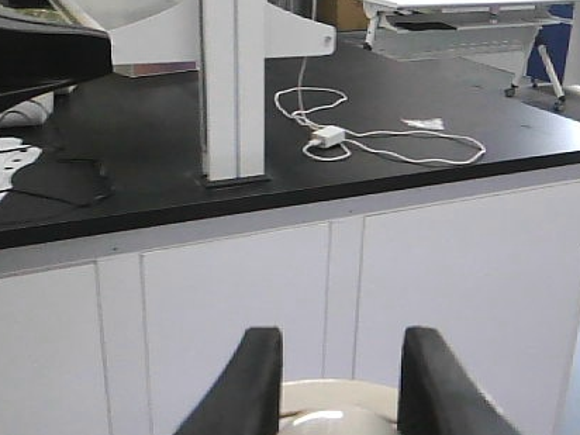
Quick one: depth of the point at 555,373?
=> The depth is 140.5 cm.
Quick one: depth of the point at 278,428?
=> The depth is 9.8 cm.
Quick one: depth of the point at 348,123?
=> The depth is 130.6 cm.
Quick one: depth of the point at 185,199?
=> The depth is 94.6 cm.
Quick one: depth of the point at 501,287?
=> The depth is 124.2 cm.
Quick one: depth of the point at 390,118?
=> The depth is 133.3 cm.
